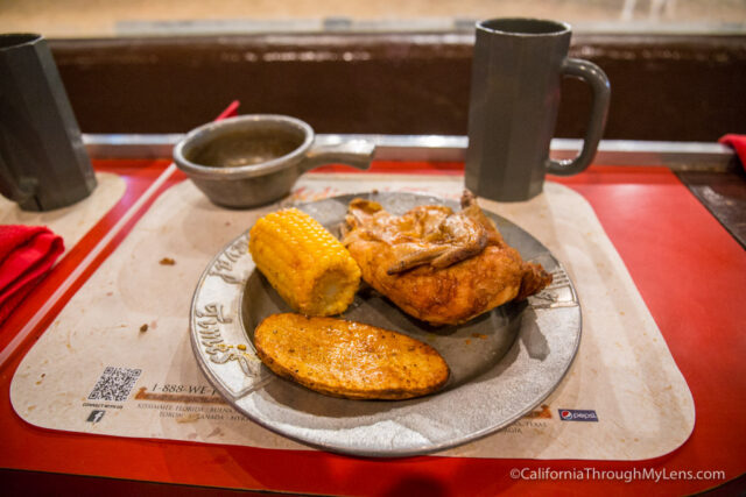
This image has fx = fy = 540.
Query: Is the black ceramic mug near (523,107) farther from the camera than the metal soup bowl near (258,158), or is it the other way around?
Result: metal soup bowl
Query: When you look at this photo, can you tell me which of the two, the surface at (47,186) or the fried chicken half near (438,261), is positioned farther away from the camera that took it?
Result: surface at (47,186)
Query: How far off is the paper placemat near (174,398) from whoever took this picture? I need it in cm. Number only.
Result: 35.5
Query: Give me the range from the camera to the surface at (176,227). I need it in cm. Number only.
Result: 52.1
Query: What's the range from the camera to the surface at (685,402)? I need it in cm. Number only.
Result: 34.3
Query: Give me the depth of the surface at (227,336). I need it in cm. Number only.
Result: 36.0
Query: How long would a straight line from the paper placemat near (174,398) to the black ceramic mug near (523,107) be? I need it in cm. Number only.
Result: 37.9
